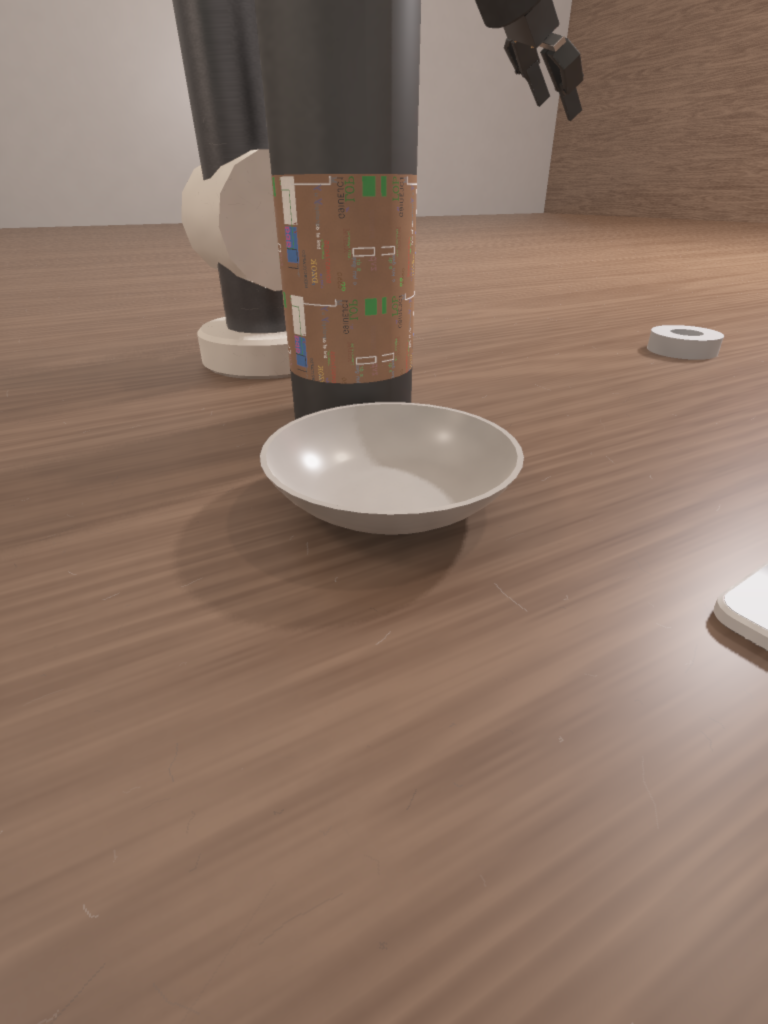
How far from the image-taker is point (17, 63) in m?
2.23

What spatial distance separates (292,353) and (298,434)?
0.08 meters

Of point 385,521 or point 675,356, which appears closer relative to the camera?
point 385,521

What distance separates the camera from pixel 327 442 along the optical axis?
0.32 meters

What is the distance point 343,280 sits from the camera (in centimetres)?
31.2

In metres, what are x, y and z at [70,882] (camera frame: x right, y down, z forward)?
(-0.079, 0.093, 0.133)

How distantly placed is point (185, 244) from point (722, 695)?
75.14 inches

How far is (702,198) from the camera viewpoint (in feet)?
9.22

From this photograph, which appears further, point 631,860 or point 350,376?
point 350,376

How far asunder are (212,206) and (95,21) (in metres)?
2.86

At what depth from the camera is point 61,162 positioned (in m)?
2.44

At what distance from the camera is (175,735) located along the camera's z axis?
0.17m

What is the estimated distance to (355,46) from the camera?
259 millimetres

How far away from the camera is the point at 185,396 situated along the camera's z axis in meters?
0.44

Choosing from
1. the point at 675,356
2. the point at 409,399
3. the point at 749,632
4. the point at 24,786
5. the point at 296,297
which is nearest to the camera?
the point at 24,786

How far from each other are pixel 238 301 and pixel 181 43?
0.18m

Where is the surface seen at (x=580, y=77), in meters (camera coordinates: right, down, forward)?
(0.194, -0.429, 0.523)
